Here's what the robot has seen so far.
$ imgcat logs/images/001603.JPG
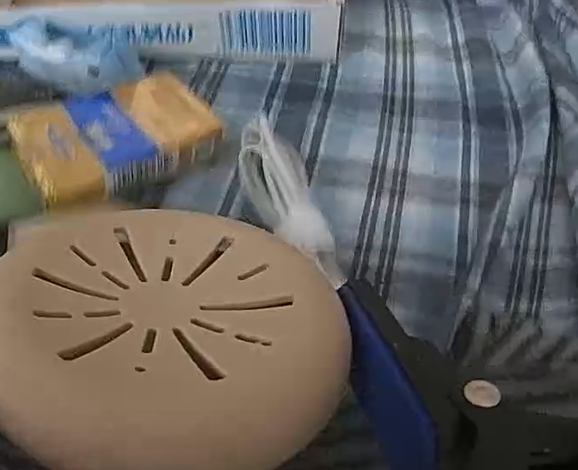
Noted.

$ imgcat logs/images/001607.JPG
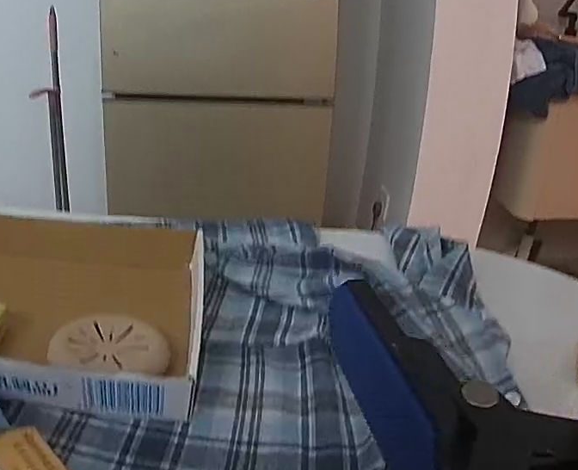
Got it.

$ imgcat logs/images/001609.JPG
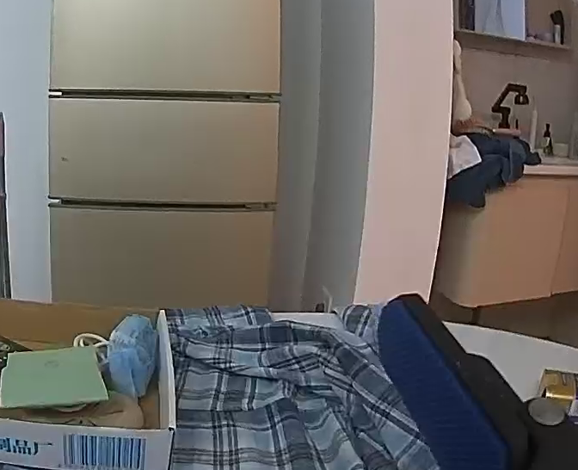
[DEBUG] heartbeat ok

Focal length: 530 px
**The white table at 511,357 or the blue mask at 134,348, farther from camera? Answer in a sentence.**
The white table is more distant.

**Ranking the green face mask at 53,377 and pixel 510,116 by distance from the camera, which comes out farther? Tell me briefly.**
pixel 510,116

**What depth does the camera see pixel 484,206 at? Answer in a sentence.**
The camera is 1439 millimetres from pixel 484,206.

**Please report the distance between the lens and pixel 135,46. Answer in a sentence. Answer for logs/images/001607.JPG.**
I'd estimate 1059 millimetres.

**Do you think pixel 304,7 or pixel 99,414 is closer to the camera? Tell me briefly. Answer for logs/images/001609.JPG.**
Should be pixel 99,414.

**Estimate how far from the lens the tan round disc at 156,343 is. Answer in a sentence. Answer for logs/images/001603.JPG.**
The depth is 96 millimetres.

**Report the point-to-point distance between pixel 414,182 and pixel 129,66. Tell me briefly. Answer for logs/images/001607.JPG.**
About 779 millimetres apart.

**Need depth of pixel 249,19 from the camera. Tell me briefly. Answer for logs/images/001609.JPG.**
1118 millimetres.

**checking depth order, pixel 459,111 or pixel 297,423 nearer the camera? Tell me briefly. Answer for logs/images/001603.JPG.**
Pixel 297,423, by the look of it.

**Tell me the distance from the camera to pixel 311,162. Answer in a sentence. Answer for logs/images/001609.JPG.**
The depth is 1792 millimetres.

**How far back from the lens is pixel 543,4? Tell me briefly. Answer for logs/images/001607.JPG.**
1578 millimetres from the camera.

